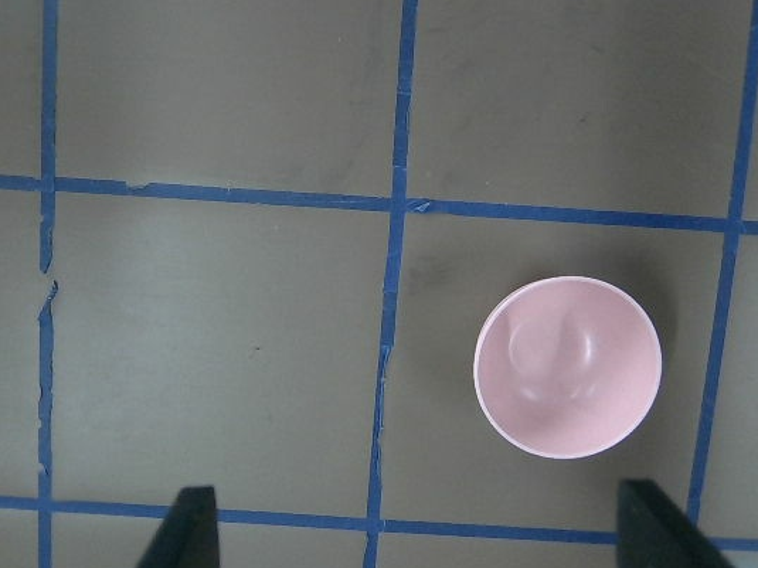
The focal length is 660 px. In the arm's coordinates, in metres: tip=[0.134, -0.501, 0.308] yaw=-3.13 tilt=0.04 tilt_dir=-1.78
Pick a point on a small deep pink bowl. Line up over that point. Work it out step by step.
Small deep pink bowl: pixel (567, 351)
Spot straight below the gripper: (381, 315)
Offset right in the picture: about 0.133 m
Offset up in the picture: about -0.030 m
Picture right, in the arm's axes = (cos(yaw), sin(yaw)) = (cos(-3.13), sin(-3.13)) = (-1.000, -0.012)
Picture up, in the arm's axes = (-sin(yaw), cos(yaw)) = (0.012, -1.000)
Move = offset right * picture right + offset up * picture up = 0.133 * (-1.000, -0.012) + (-0.030) * (0.012, -1.000) = (-0.133, 0.028) m
New position = tip + move = (0.134, -0.501) + (-0.133, 0.028) = (0.001, -0.473) m
Length of the move = sqrt((-0.133)^2 + 0.028^2) = 0.136 m
Lined up already (within 0.02 m)? 0.136 >= 0.02, so no
